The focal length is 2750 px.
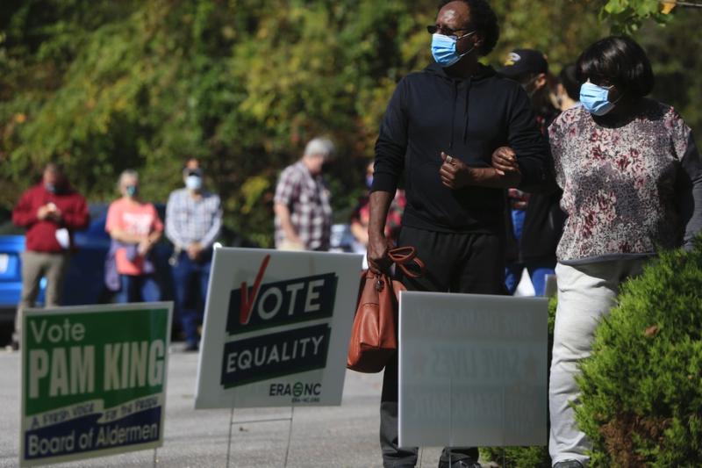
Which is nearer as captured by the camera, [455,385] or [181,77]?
[455,385]

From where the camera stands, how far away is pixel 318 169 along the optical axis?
22625mm

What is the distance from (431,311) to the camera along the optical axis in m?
10.6

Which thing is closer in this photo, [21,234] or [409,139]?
[409,139]

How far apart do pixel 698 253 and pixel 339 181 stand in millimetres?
29145

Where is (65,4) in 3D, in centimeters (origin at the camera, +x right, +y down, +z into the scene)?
(-496, -398, 4784)

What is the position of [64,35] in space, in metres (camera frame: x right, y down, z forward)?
(-4.84, -3.35, 46.47)

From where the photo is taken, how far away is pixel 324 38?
1510 inches

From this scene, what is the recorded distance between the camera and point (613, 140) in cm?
1123

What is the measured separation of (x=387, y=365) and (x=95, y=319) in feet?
8.24

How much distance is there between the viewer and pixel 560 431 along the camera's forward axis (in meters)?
11.2

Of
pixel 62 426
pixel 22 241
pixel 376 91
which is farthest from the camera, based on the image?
pixel 376 91

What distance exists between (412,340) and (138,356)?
4.67 feet

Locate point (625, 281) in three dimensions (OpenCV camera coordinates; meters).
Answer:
(1.12, 0.19, 11.20)

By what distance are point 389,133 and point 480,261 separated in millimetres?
663

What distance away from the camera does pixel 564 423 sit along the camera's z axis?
438 inches

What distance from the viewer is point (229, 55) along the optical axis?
41.2m

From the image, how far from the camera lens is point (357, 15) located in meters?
38.8

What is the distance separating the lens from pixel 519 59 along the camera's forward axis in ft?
48.4

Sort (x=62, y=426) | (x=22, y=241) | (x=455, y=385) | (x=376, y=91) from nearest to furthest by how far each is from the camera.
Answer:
1. (x=62, y=426)
2. (x=455, y=385)
3. (x=22, y=241)
4. (x=376, y=91)

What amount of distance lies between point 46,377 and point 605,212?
3136 millimetres

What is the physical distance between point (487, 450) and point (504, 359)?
2058 millimetres

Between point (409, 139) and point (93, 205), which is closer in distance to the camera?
point (409, 139)
